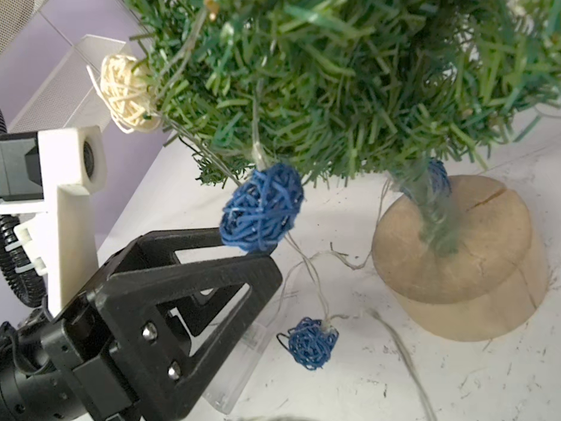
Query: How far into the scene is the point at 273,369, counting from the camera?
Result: 14.0 inches or so.
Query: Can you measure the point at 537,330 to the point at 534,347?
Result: Somewhere around 0.4 inches.
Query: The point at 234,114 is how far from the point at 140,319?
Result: Estimated: 3.8 inches.
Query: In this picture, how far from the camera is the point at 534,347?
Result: Close to 10.7 inches.
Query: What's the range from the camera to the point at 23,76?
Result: 23.7 inches, roughly.
